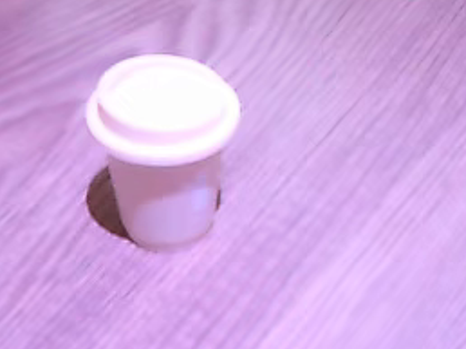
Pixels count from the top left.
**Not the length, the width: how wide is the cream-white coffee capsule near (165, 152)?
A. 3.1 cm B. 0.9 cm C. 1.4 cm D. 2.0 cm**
A. 3.1 cm

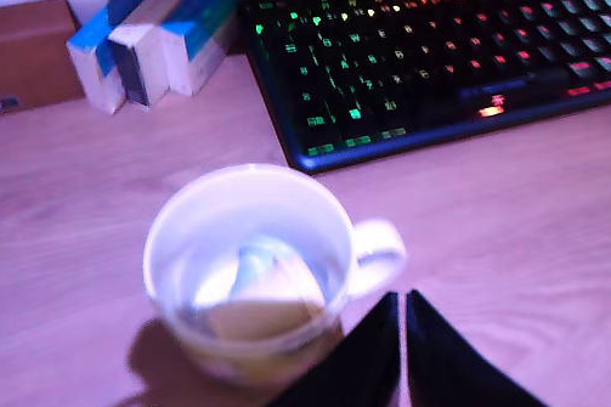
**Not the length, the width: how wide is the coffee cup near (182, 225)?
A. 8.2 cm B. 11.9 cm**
A. 8.2 cm

